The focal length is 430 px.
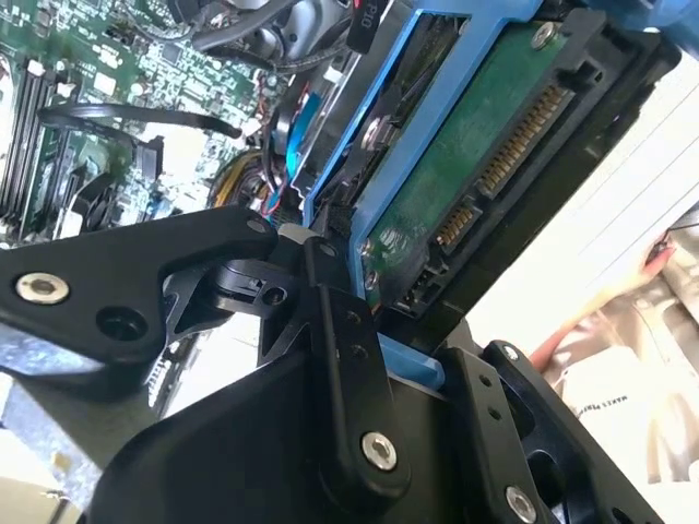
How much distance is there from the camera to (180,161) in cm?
35.4

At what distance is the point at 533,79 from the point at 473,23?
0.127 ft

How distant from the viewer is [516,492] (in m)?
0.069

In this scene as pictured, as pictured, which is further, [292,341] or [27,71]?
[27,71]

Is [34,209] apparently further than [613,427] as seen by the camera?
No

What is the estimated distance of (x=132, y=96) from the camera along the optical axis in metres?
0.329

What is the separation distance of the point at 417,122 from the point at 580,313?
63.0 centimetres

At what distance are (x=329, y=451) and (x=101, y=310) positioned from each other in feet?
0.133

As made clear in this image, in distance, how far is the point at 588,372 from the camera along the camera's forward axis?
0.596 m

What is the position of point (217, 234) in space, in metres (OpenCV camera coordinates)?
(-0.029, -0.006, 0.097)

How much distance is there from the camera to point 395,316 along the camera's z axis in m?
0.110

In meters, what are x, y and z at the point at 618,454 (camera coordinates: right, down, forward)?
(0.365, 0.261, 0.576)

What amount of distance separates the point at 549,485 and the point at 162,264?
9.2cm

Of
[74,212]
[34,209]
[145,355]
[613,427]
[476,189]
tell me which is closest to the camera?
[145,355]

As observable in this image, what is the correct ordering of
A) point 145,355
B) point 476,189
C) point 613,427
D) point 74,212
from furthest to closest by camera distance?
point 613,427 → point 74,212 → point 476,189 → point 145,355

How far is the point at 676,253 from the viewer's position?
25.59 inches

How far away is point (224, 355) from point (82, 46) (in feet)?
0.809

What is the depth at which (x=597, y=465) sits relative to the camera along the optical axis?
87mm

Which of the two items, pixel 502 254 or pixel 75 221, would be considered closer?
pixel 502 254

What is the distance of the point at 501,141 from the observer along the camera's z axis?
9.2 centimetres

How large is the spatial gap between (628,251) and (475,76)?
42.1 cm

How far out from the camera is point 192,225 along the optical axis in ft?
0.312

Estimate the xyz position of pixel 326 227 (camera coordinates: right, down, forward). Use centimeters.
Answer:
(-0.7, -1.1, 14.2)
